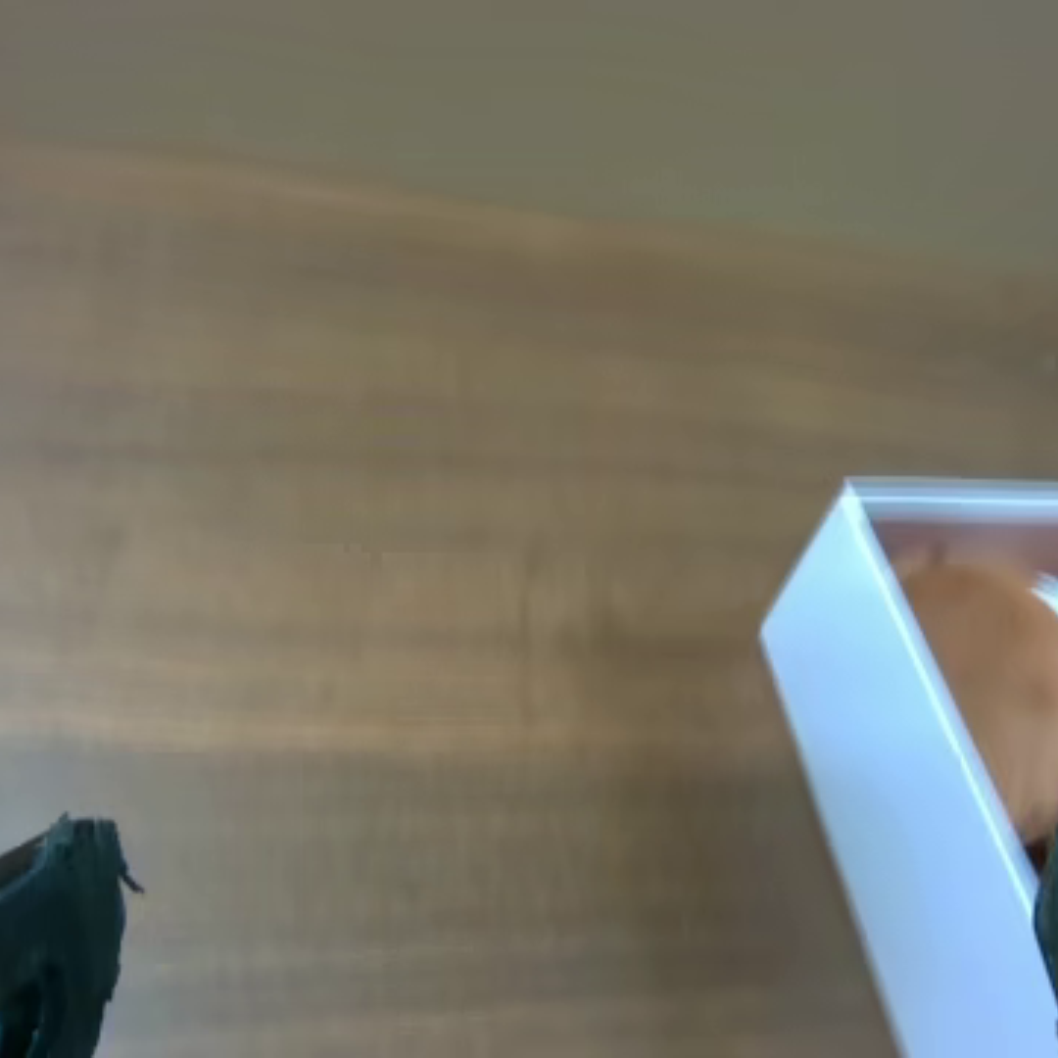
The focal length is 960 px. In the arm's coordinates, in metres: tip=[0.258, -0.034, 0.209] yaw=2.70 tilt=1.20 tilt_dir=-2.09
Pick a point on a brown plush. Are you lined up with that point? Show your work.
Brown plush: pixel (1012, 662)
Where the gripper would land, going straight down: below the picture
Offset right in the picture ≈ 0.174 m
Offset up in the picture ≈ 0.141 m
Picture right, in the arm's axes = (cos(yaw), sin(yaw)) = (cos(2.70), sin(2.70)) = (-0.904, 0.427)
Picture up, in the arm's axes = (-sin(yaw), cos(yaw)) = (-0.427, -0.904)
Move = offset right · picture right + offset up · picture up = 0.174 · (-0.904, 0.427) + 0.141 · (-0.427, -0.904) = (-0.218, -0.053) m
Target = tip + move = (0.258, -0.034) + (-0.218, -0.053) = (0.040, -0.087) m
Distance to move = √((-0.218)² + (-0.053)²) = 0.224 m
Lined up (within 0.02 m)? 0.224 ≥ 0.02, so no
